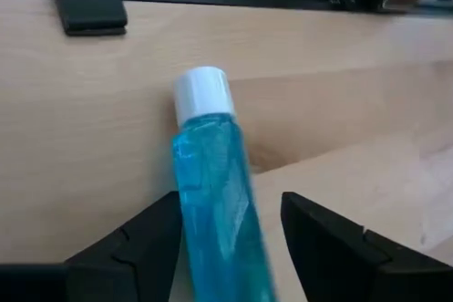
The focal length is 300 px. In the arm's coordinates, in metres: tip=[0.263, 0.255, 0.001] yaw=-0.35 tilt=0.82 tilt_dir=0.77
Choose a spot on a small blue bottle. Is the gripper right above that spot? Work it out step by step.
Small blue bottle: at (230, 265)
Where the gripper would land: (230, 203)
Gap right in the image: about -0.007 m
Gap up in the image: about -0.021 m
Image right, in the arm's axes = (cos(yaw), sin(yaw)) = (cos(-0.35), sin(-0.35)) = (0.939, -0.343)
Image up, in the arm's axes = (-sin(yaw), cos(yaw)) = (0.343, 0.939)
Move = gap right * image right + gap up * image up = -0.007 * (0.939, -0.343) + (-0.021) * (0.343, 0.939) = (-0.014, -0.017) m
New position = tip + move = (0.263, 0.255) + (-0.014, -0.017) = (0.249, 0.238) m
Distance to move = sqrt((-0.014)^2 + (-0.017)^2) = 0.022 m
Lined up (within 0.02 m)? 0.022 >= 0.02, so no
